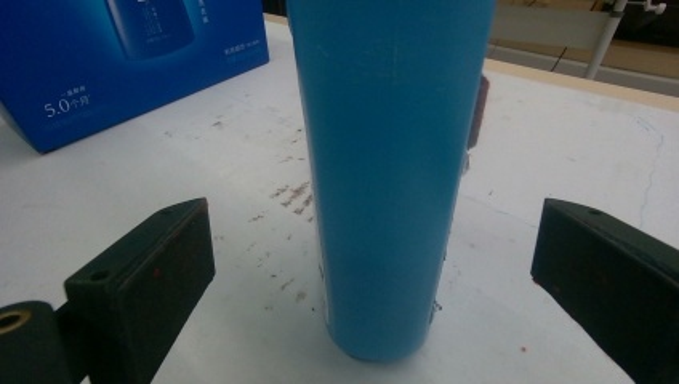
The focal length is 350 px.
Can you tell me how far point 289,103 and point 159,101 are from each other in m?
0.145

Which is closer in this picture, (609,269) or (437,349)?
(609,269)

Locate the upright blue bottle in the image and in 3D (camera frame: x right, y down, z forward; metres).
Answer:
[393, 160], at (0.015, -0.009, 0.095)

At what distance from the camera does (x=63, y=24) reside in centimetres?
29.5

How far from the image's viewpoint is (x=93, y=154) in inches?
12.65

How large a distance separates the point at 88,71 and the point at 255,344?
30.7 centimetres

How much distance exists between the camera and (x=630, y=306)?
7.0 cm

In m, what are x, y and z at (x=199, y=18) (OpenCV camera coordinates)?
(-0.154, -0.194, 0.383)

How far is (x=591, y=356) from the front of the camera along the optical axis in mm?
161

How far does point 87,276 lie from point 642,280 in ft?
0.337

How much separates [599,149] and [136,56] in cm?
43.5

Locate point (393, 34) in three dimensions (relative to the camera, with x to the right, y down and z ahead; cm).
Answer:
(1.2, -3.5, 7.7)

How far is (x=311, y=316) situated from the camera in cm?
18.7

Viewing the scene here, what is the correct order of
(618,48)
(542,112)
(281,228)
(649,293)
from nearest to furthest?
(649,293), (281,228), (542,112), (618,48)

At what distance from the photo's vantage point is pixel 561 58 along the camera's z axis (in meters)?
1.215

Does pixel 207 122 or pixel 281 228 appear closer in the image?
pixel 281 228

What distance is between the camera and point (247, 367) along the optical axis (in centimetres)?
16.9

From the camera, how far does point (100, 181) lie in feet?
0.946
